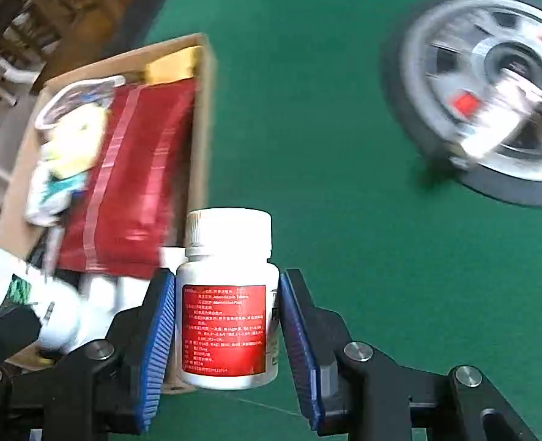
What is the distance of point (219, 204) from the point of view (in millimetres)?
281

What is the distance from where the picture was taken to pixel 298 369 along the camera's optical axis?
8.7cm

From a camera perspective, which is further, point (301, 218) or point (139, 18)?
point (139, 18)

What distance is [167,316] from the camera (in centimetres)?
10.4

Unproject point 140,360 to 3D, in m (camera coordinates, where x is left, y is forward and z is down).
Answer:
(0.029, 0.078, 0.033)

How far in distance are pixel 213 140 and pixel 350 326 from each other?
18.3cm

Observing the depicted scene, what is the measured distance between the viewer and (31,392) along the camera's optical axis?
63 millimetres

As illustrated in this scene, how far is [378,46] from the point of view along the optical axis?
288 mm

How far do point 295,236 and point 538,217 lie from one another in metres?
0.169

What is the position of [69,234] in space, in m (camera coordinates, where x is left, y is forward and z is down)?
(0.142, 0.240, 0.012)

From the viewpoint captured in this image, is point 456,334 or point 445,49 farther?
point 445,49

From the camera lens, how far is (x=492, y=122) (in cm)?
21.7

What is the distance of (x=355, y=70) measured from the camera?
287 mm

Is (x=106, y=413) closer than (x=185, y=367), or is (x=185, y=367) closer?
(x=106, y=413)

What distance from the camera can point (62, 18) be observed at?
26.21 inches

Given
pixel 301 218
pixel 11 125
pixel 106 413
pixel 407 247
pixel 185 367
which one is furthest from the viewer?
pixel 11 125

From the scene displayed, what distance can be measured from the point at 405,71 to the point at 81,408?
0.299 meters

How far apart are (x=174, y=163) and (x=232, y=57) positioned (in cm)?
14.5

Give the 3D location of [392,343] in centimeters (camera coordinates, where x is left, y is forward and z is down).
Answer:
(-7.4, 20.9, 7.4)

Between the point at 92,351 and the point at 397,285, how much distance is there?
0.612 feet

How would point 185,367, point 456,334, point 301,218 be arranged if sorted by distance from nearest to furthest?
point 185,367 → point 456,334 → point 301,218

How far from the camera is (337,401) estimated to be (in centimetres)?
7.2

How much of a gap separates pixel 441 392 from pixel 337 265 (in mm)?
163
